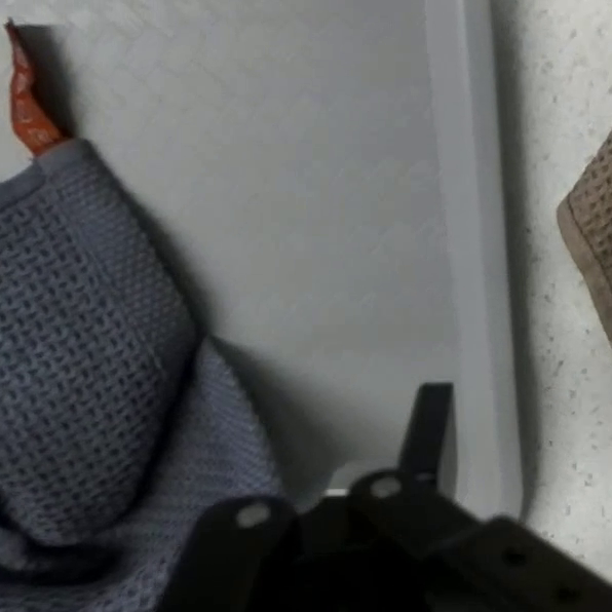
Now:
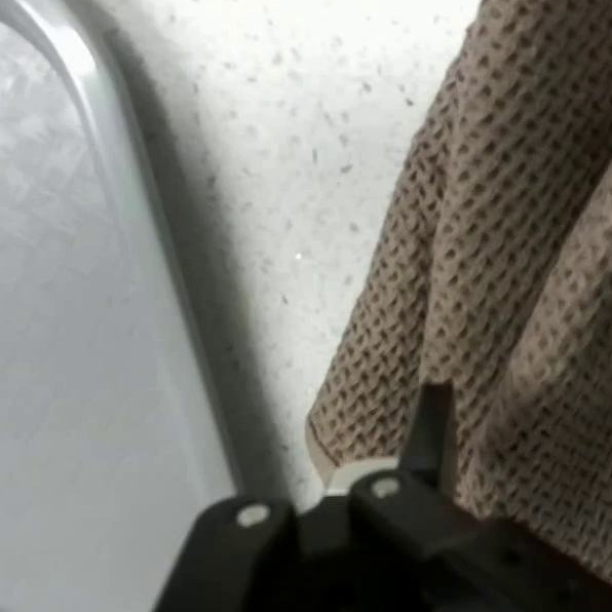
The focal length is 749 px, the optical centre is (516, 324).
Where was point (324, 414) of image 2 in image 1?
[585, 198]
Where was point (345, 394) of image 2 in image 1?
[608, 182]
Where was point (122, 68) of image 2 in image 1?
out of view
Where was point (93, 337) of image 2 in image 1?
[390, 113]
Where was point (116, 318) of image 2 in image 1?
[413, 99]
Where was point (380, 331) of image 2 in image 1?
out of view
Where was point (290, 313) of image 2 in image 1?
[557, 112]
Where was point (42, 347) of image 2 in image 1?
[343, 117]
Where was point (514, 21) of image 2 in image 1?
out of view
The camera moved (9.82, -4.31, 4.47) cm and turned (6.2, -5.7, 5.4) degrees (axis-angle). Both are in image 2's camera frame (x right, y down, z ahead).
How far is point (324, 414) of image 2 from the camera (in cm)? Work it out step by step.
Same point in image 1: (585, 198)
Lens distortion: small
Corrected for the turn = (585, 198) rotated by (-6.2, 5.7, -5.4) degrees = (651, 270)
Shift in x = 651 - 324 = 327 px
Pixels from centre = 651 - 516 = 135 px
Depth = (focal length × move right - pixels from centre × move ahead) / shift = (749 × 9.82 - 135 × 4.47) / 327 = (7355.18 - 603.45) / 327 = 6751.73 / 327 = 20.6 cm
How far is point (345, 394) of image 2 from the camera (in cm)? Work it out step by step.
Same point in image 1: (608, 182)
Lens distortion: small
Corrected for the turn = (608, 182) rotated by (-6.2, 5.7, -5.4) degrees = (673, 251)
Shift in x = 673 - 345 = 328 px
Pixels from centre = 673 - 516 = 157 px
Depth = (focal length × move right - pixels from centre × move ahead) / shift = (749 × 9.82 - 157 × 4.47) / 328 = (7355.18 - 701.79) / 328 = 6653.39 / 328 = 20.3 cm
